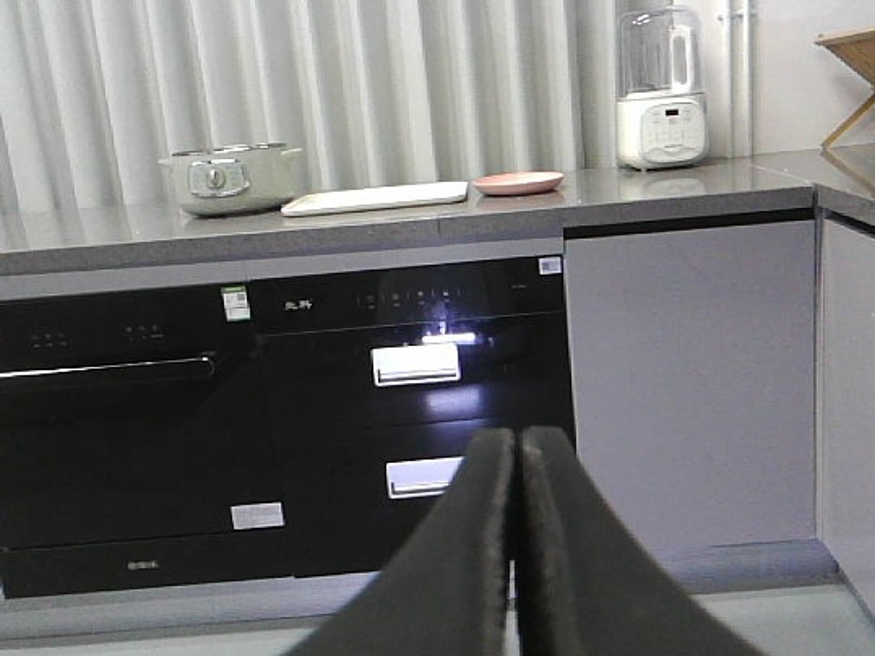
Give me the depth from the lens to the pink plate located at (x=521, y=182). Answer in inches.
The distance between the lens and the pink plate located at (x=521, y=182) is 64.5 in.

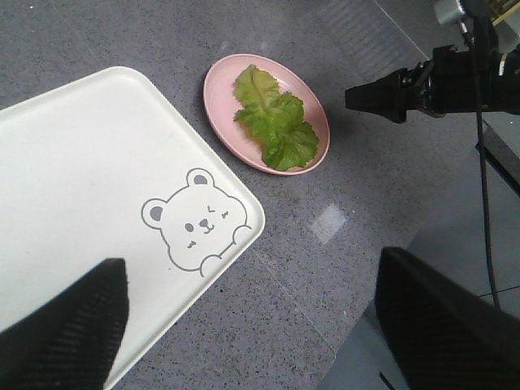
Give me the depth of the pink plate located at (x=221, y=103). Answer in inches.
The distance between the lens and the pink plate located at (x=221, y=103) is 21.3 in.

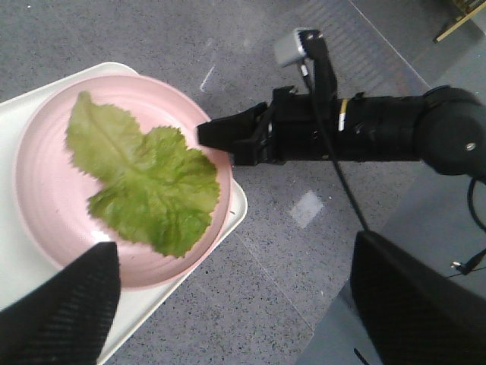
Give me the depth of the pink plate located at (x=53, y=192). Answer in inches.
The distance between the lens and the pink plate located at (x=53, y=192) is 14.1 in.

